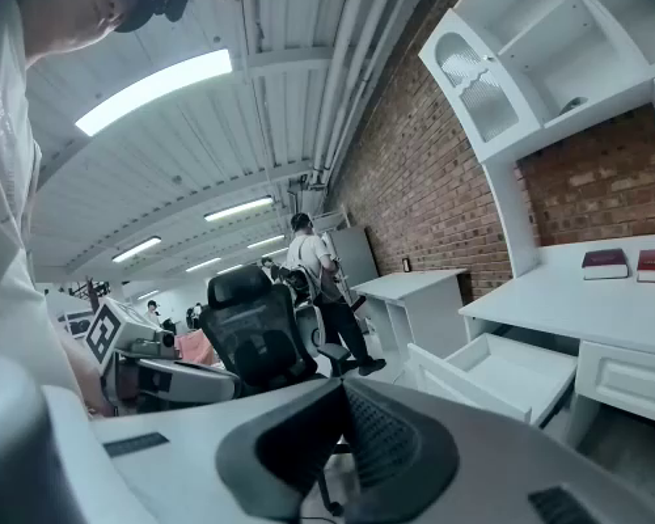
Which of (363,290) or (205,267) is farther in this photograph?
(205,267)

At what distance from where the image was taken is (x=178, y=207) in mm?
2829

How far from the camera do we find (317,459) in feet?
0.218

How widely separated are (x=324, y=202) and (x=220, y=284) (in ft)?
11.676

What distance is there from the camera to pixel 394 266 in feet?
7.535

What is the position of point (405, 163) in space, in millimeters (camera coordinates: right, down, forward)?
(665, -872, 1567)

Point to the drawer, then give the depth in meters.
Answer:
(505, 372), 0.420 meters

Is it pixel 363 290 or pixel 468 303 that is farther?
pixel 363 290

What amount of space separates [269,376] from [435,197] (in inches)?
65.09

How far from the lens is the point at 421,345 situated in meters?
1.143

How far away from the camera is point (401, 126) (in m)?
1.438

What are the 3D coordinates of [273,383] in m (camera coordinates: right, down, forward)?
(-0.315, 0.676, 0.984)

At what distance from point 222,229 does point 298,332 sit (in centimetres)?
387.5

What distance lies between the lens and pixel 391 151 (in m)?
1.695

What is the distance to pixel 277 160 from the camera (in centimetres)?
295.0

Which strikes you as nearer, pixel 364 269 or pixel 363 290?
pixel 363 290

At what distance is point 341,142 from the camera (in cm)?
228.5

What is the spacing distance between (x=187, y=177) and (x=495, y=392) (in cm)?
350.4
